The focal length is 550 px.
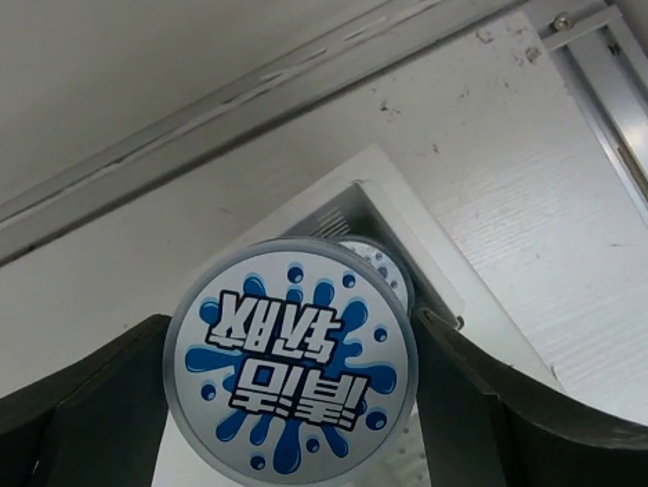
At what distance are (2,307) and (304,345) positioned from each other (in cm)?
34.9

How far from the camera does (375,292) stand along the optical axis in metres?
0.133

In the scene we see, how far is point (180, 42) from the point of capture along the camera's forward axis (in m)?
0.322

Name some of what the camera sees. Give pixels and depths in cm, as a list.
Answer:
- roll (292, 363): 13.3 cm

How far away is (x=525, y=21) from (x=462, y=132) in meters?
0.086

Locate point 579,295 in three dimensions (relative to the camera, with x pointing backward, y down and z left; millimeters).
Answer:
(-333, 32, -155)

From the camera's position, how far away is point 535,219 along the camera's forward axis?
341 millimetres

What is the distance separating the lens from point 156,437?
0.125m

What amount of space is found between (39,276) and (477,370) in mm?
376

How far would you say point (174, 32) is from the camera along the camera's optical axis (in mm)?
310

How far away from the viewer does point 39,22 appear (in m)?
0.251

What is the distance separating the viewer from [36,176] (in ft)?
1.298

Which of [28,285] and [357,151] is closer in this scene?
[357,151]

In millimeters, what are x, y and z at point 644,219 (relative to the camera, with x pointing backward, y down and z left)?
(-344, -15, -200)

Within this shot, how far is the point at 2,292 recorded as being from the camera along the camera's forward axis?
394mm

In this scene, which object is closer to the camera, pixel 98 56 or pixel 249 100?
pixel 98 56

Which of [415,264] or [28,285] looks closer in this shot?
[415,264]

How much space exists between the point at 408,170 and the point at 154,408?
0.264m
